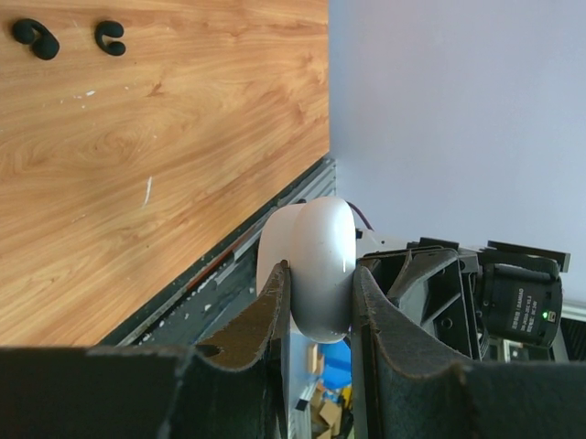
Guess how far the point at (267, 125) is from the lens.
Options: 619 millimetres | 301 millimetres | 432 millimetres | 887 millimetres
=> 619 millimetres
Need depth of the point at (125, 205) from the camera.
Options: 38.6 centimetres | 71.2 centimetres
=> 38.6 centimetres
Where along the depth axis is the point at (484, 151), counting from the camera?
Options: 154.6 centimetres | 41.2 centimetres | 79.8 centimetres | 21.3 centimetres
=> 79.8 centimetres
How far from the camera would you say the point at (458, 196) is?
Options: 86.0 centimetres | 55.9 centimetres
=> 86.0 centimetres
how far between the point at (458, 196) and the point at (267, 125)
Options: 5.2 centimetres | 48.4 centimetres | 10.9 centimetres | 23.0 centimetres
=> 48.4 centimetres
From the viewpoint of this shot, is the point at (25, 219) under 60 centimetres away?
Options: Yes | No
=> Yes
